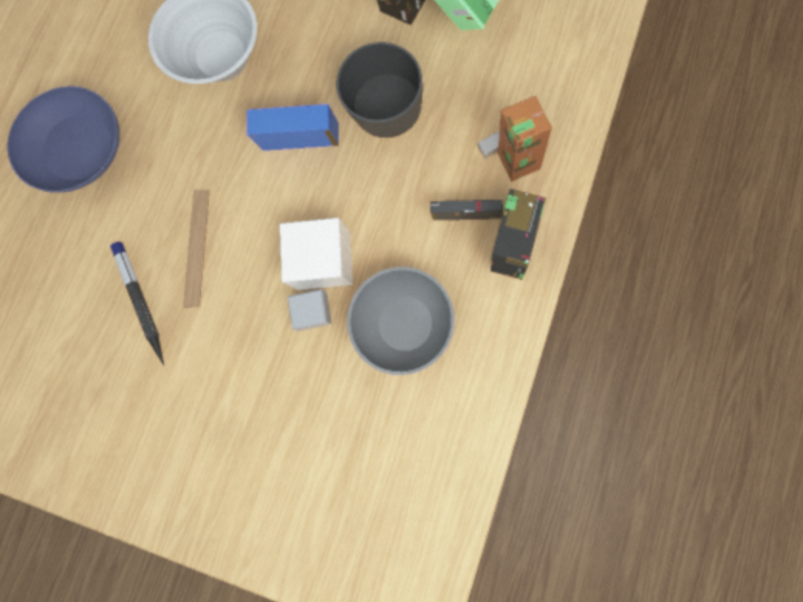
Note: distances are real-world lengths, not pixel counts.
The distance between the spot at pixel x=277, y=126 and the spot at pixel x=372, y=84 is 4.3 inches.
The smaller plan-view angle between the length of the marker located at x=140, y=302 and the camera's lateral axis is 64°.
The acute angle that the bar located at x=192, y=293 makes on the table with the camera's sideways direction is 89°.
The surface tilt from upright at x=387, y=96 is 90°.
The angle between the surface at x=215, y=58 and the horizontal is 0°.
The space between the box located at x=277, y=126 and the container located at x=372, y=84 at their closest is 0.5 inches.
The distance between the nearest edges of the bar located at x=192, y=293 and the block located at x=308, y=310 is 3.6 inches.
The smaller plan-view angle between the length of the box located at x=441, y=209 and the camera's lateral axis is 0°.
